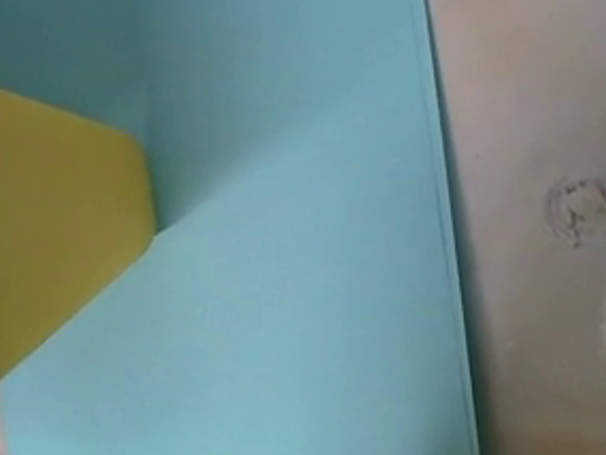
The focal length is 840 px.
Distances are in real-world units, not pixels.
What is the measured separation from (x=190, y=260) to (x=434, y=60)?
0.172ft

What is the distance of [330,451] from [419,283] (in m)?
0.028

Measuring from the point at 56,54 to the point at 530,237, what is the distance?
10.4 centimetres

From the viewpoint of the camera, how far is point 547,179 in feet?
0.262

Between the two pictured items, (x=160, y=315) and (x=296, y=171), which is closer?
(x=296, y=171)

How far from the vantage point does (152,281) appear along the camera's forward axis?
13.4cm

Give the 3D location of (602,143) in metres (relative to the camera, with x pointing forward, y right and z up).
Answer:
(0.075, 0.028, 0.008)

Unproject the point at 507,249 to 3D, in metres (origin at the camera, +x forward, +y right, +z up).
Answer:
(0.085, 0.021, -0.002)

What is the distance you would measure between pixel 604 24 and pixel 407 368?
4.4cm

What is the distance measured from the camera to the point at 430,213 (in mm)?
91

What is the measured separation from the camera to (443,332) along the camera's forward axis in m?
0.092

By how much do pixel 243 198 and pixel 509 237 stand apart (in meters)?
0.041

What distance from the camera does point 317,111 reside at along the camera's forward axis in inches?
3.98

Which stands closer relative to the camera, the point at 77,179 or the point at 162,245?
the point at 77,179

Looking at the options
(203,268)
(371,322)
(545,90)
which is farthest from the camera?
(203,268)

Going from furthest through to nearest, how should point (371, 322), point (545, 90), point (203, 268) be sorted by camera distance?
point (203, 268) → point (371, 322) → point (545, 90)

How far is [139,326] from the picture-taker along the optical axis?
0.454ft

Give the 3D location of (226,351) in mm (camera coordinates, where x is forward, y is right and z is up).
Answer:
(121, -11, -18)

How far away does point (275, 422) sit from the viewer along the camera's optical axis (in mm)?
115

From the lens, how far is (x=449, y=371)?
0.092 meters

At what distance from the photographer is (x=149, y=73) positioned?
0.417ft
